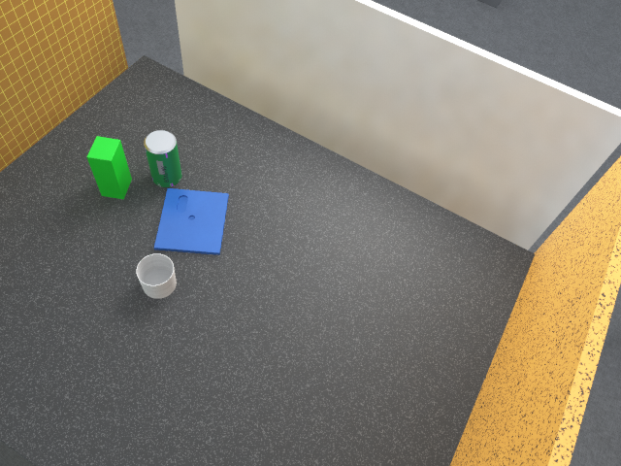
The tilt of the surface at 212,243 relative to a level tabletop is 0 deg.
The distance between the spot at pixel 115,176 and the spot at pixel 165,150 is 11.5 centimeters.
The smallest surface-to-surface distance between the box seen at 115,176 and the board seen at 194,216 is 8.6 centimeters.
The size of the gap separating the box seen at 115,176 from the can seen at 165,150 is 4.4 centimeters.
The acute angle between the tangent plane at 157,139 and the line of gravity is 90 deg.
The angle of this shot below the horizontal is 57 deg.
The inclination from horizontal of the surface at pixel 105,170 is 90 deg.
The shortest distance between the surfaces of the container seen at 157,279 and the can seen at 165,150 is 20.3 centimeters.
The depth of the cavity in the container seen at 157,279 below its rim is 5.7 centimeters.
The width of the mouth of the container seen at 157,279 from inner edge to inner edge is 6.8 centimeters.
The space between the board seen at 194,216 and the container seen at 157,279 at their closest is 4.4 centimeters.
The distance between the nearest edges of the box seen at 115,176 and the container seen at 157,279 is 19.2 centimeters.
